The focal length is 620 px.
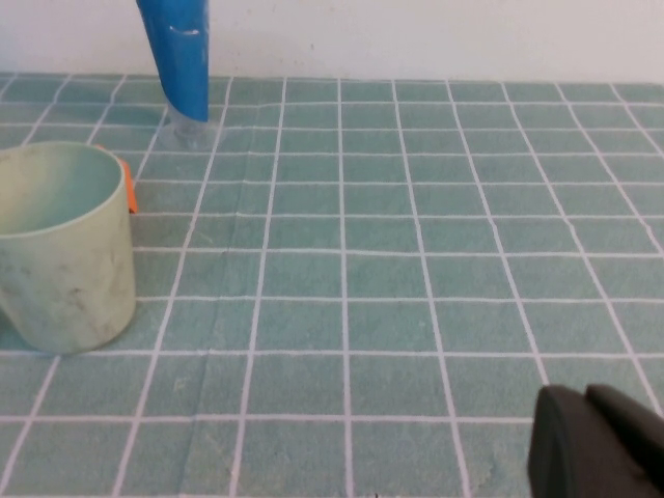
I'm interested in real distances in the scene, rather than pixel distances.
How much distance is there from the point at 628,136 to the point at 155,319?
0.392 metres

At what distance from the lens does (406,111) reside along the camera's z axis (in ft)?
1.738

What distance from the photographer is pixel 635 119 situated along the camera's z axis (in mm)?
522

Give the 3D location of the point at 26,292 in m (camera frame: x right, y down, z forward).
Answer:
(-0.131, 0.015, 0.279)

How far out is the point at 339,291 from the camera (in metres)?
0.358

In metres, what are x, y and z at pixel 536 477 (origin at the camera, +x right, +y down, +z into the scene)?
(0.037, 0.039, 0.111)

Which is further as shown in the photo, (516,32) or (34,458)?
(516,32)

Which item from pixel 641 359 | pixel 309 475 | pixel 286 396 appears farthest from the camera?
pixel 641 359

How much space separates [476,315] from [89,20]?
42.8 centimetres

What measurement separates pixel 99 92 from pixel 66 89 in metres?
0.029

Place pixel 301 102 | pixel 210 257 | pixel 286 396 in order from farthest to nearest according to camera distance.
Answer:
pixel 301 102
pixel 210 257
pixel 286 396

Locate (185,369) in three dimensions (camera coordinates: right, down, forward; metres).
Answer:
(-0.069, 0.056, 0.312)

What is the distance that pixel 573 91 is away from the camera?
0.559 m

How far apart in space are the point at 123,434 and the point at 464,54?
440 mm

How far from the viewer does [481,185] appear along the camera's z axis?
44.6 centimetres

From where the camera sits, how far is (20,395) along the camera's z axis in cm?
29.9

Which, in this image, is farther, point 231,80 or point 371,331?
point 231,80

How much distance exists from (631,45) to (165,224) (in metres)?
0.435

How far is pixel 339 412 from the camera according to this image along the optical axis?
29.4 centimetres

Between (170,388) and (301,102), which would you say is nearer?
(170,388)

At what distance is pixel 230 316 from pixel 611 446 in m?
0.267

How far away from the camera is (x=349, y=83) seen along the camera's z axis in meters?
0.572

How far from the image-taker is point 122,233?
0.298 metres
